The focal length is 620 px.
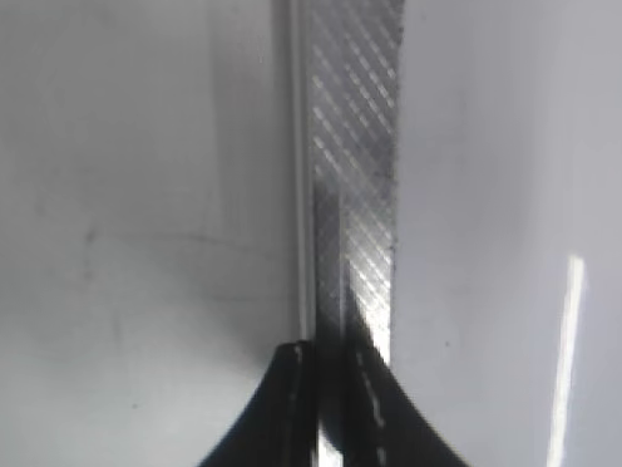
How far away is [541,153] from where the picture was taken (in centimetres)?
11.8

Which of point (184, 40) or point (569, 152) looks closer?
point (184, 40)

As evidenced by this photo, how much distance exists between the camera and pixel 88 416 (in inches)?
4.54

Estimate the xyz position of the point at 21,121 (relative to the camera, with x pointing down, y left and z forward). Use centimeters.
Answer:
(-1.8, 4.5, 9.7)

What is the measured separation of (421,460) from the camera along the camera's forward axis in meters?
0.079

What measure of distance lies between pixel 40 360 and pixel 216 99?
5.6 cm

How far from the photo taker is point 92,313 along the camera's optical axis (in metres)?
0.108

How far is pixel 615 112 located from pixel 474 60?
0.107ft

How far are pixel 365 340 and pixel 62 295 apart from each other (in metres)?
0.053

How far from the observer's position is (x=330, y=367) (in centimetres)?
10.9

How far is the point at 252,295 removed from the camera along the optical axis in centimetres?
11.2

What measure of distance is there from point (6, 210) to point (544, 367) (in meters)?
0.111

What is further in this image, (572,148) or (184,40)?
(572,148)

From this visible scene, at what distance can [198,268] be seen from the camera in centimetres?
10.9

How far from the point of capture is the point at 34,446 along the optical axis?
0.377ft

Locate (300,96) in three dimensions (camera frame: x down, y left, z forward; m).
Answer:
(-0.023, 0.002, 0.102)

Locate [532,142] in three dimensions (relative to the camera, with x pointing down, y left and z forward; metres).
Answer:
(-0.017, -0.042, 0.117)

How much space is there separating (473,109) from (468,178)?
1.3cm

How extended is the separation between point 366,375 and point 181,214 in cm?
4.1

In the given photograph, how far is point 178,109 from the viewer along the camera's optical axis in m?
0.099
